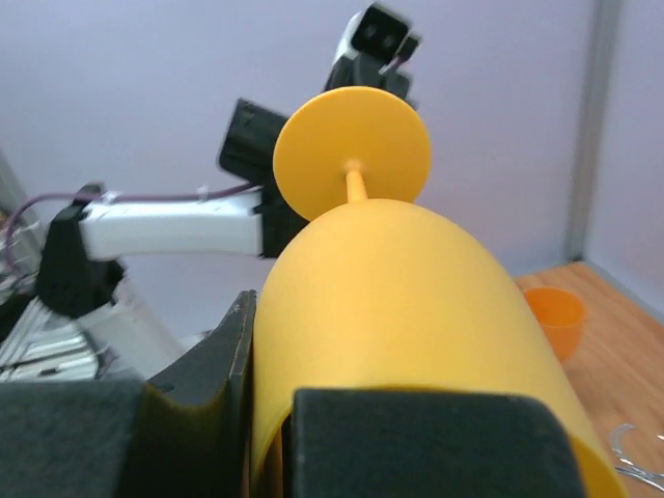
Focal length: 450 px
i need the depth for pixel x=161, y=73 0.674 m
Which is closest to the camera between pixel x=519, y=138 and pixel x=11, y=48? Pixel x=11, y=48
Is the distance from the camera to pixel x=396, y=137 greater than the distance to pixel x=632, y=146? True or false? False
how far apart pixel x=575, y=95 and pixel x=161, y=73 0.716 m
Tell which is farther away: pixel x=5, y=94 or pixel x=575, y=95. Pixel x=575, y=95
In the actual world, pixel x=632, y=146 is how far from pixel x=396, y=137? 0.767 m
What's the straight distance from pixel x=11, y=48 over to pixel x=5, y=94? 0.072 m
